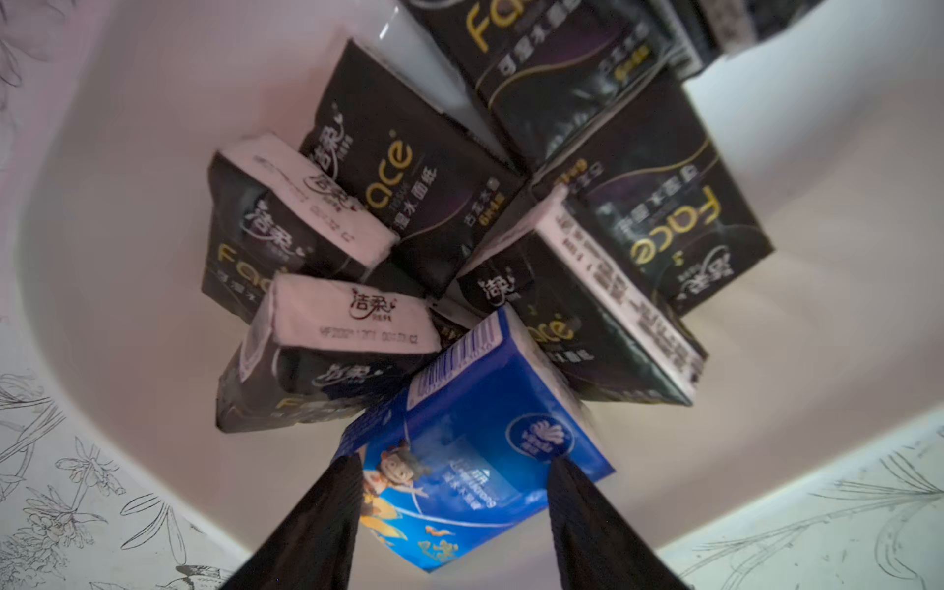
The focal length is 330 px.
Could a parallel gripper set to 2 in close around the box at <398, 154>? Write 1 for yes and 0 for no. -> 1
Actual length of the box at <398, 154>, please. Measure in inches. -> 2.3 in
How far away from the viewer does the blue packet sit? Measure in inches. -> 3.6 in
